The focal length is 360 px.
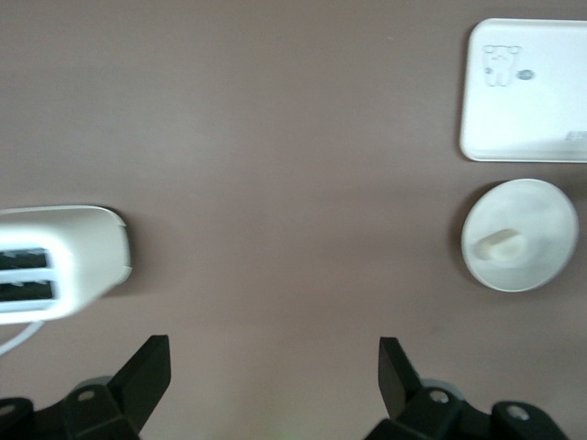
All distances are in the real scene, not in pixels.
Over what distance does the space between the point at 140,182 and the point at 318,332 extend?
40.2cm

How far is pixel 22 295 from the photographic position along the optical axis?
0.49 metres

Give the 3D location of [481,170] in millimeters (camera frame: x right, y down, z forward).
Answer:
(317, -91, 607)

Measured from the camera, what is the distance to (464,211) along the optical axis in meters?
0.62

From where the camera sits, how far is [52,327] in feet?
2.03

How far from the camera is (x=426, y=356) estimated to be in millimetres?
667

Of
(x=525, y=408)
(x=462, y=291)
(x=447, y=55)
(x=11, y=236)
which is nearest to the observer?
(x=525, y=408)

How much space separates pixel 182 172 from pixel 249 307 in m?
0.26

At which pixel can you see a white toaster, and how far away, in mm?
[55, 261], 442 mm

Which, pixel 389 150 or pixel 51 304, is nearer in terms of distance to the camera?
pixel 51 304

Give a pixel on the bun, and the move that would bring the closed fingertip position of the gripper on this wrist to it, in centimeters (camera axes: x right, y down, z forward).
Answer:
(499, 247), offset (36.4, -2.2, 45.1)

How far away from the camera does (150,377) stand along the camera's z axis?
13.4cm

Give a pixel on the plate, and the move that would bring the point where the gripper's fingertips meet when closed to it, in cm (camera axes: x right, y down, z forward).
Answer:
(546, 216), offset (45.3, -7.5, 46.0)

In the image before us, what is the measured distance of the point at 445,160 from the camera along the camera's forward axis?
1.970 ft

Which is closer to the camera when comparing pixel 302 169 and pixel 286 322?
pixel 302 169

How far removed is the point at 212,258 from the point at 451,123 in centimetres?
46.3

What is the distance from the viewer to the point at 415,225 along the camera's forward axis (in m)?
0.62

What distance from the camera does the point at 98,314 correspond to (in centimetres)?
62.0

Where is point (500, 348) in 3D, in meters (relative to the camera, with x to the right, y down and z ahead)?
(0.390, 0.239, 0.673)

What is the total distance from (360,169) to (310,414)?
18.60 inches
